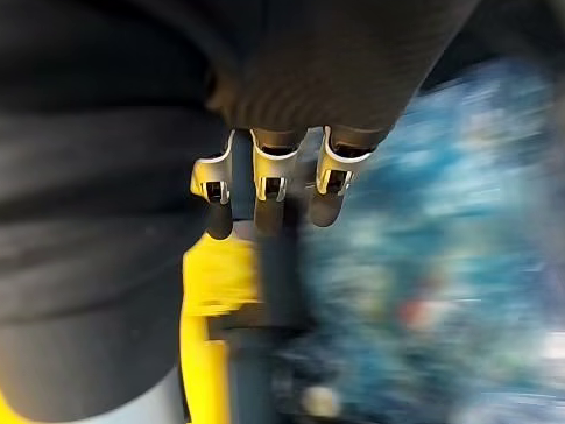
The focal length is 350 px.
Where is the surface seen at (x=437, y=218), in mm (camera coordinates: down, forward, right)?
(7, 314, 130)

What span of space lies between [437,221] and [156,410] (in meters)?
0.294

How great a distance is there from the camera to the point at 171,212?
0.060 metres

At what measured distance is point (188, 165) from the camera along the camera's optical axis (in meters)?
0.062

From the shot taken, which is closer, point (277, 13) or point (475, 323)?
point (277, 13)

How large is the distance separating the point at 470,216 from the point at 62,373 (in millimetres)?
311

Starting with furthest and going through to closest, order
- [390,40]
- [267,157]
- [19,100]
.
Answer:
[267,157] → [390,40] → [19,100]

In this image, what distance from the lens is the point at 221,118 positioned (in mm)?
67

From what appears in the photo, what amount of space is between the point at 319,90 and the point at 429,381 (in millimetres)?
313

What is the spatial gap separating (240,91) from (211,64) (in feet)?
0.039

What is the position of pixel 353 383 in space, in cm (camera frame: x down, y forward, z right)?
(16.8, 33.7, 6.9)

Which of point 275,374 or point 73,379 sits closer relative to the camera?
point 73,379

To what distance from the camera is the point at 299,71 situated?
2.82 inches

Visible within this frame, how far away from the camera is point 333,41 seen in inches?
2.58

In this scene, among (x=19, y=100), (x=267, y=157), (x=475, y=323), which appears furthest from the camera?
(x=475, y=323)

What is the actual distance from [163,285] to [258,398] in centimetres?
29.8

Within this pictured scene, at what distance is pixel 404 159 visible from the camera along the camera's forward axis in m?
0.329

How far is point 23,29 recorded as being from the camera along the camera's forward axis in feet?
0.126

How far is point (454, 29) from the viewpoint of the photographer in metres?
0.072

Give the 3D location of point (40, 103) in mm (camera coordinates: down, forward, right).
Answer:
(-13, 42, -30)

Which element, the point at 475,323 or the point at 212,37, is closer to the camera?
the point at 212,37

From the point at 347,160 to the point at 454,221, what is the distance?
0.216m

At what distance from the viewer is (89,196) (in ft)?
0.162
